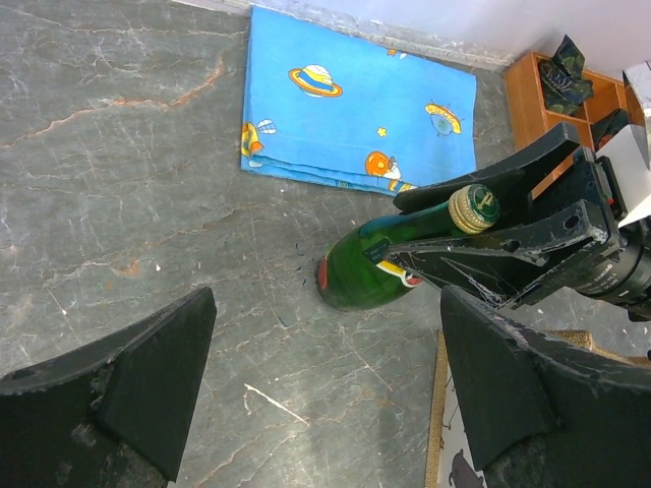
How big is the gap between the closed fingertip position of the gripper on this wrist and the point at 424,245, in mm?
121

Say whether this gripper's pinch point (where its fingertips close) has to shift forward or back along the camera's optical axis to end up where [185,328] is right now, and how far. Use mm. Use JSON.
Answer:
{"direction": "back", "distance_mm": 30}

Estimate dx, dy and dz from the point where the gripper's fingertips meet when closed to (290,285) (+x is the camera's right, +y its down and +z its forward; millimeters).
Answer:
(-36, 20, 220)

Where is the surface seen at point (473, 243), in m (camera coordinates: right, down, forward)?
(0.085, 0.000, 0.237)

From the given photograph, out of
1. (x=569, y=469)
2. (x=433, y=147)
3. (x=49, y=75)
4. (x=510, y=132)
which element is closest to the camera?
(x=569, y=469)

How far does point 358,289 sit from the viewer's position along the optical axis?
30.8 centimetres

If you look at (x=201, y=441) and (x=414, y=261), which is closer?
(x=414, y=261)

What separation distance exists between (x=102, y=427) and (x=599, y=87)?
0.726m

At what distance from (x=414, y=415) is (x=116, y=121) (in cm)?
38.7

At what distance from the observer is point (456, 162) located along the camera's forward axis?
48.0 cm

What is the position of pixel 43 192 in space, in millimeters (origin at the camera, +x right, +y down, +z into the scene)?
(-226, -40, 307)

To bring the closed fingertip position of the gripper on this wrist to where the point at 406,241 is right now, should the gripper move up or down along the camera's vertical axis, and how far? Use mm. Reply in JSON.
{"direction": "up", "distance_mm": 20}

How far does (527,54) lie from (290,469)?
22.30 inches

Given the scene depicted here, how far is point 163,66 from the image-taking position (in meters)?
0.368

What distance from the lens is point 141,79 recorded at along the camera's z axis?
358 millimetres

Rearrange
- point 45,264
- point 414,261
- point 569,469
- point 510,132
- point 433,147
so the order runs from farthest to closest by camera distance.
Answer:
point 510,132 > point 433,147 > point 45,264 > point 414,261 > point 569,469

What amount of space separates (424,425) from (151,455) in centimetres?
34.9

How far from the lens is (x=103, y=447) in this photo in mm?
77

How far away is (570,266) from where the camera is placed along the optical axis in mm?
211

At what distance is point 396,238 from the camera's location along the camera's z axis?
275 millimetres

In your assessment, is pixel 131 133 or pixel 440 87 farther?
pixel 440 87

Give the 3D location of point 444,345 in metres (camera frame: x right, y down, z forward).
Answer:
(0.118, 0.107, 0.416)

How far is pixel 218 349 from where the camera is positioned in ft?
1.090

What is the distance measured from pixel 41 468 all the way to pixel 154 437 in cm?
3.7

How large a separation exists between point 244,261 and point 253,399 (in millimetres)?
118

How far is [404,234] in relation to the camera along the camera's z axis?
271 millimetres

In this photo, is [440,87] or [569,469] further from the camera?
[440,87]
